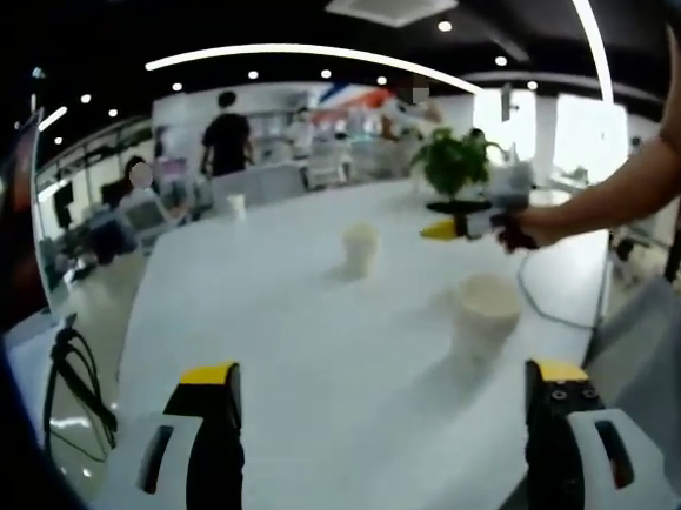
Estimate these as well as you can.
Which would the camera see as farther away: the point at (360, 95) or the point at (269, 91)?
the point at (360, 95)

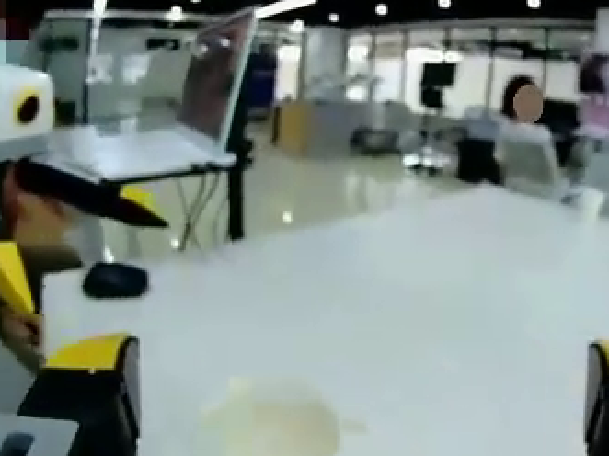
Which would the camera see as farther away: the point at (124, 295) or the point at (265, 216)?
the point at (265, 216)

